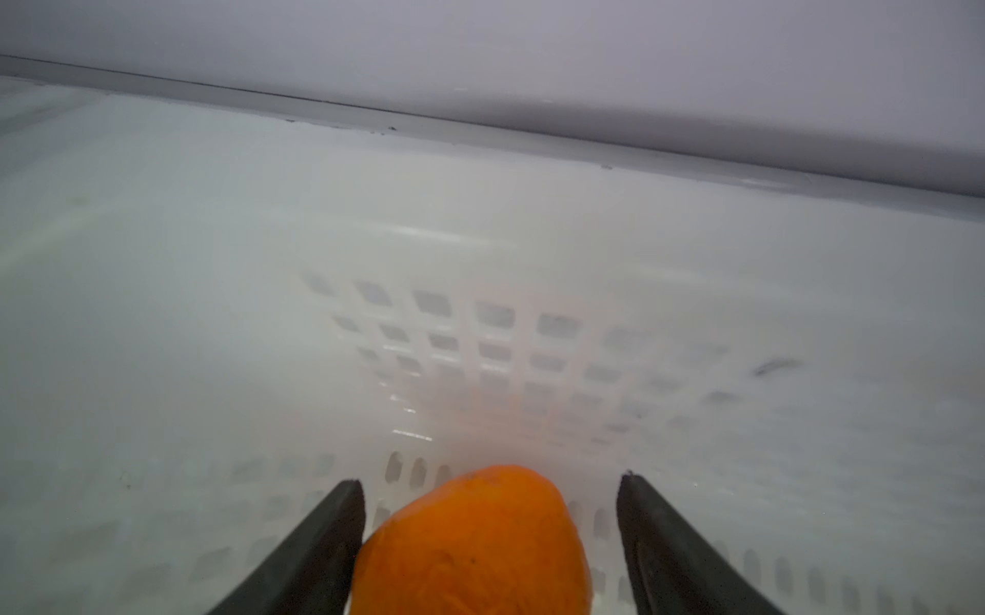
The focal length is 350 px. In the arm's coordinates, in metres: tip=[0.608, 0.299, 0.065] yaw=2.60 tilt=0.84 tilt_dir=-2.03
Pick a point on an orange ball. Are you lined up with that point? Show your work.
Orange ball: pixel (475, 544)
Spot straight below the gripper: (482, 494)
Offset right in the picture ~ 0.001 m
Offset up in the picture ~ -0.005 m
Picture right, in the arm's axes = (cos(yaw), sin(yaw)) = (cos(2.60), sin(2.60)) = (-0.857, 0.516)
Picture up, in the arm's axes = (-sin(yaw), cos(yaw)) = (-0.516, -0.857)
Move = offset right * picture right + offset up * picture up = 0.001 * (-0.857, 0.516) + (-0.005) * (-0.516, -0.857) = (0.002, 0.005) m
New position = tip + move = (0.608, 0.299) + (0.002, 0.005) = (0.610, 0.304) m
Distance to move = sqrt(0.002**2 + 0.005**2) = 0.005 m
Lined up (within 0.02 m)? 0.005 < 0.02, so yes
